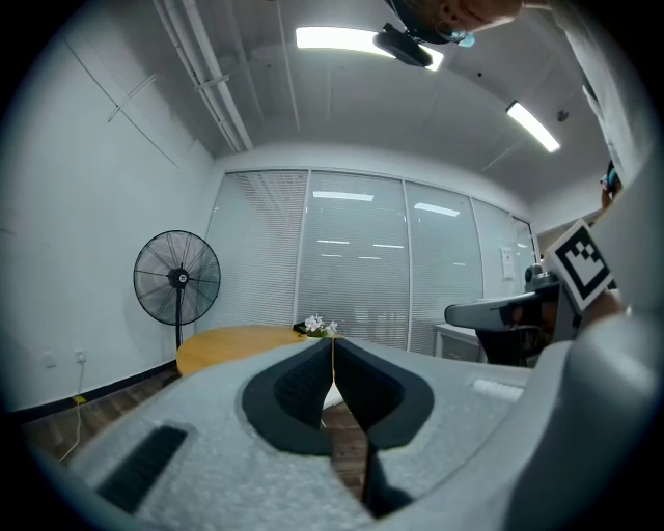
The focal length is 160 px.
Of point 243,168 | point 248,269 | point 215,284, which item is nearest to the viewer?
point 215,284

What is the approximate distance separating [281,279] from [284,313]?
32.0cm

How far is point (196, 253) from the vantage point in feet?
3.685

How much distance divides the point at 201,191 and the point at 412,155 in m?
2.822

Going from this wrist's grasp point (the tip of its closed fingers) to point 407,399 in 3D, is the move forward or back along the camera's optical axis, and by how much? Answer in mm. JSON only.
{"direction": "back", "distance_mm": 63}

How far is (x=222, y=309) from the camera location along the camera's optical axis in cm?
134.0

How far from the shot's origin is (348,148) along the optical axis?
5.805 feet

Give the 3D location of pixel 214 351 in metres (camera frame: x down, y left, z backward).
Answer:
(0.413, 0.536, -0.561)

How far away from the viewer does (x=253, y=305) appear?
136.7 cm

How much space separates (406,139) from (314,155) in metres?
1.428

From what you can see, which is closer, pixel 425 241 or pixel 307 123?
pixel 425 241

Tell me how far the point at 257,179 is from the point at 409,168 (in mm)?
1916

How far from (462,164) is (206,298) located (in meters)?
3.842

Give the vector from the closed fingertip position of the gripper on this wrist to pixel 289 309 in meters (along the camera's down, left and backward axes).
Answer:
(0.391, 0.386, -1.269)

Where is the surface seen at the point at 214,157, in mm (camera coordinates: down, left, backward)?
(-1444, 1614, -1623)

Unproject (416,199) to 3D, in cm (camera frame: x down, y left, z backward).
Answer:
(-74.2, -102.3, -167.3)

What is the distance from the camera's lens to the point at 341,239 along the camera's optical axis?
1.531 m

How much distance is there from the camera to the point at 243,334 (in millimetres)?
873

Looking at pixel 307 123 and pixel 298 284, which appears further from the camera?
pixel 307 123

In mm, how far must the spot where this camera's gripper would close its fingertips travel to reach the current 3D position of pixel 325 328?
741

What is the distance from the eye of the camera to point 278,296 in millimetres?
1398

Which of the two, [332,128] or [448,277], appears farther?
[332,128]

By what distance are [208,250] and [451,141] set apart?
3839 millimetres

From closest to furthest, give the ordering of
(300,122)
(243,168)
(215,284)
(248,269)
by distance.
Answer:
(215,284), (248,269), (243,168), (300,122)

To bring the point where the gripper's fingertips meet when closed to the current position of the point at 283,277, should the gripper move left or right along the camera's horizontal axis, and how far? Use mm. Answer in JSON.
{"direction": "left", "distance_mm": 454}

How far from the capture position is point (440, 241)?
158.0 cm

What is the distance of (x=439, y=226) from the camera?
5.304 feet
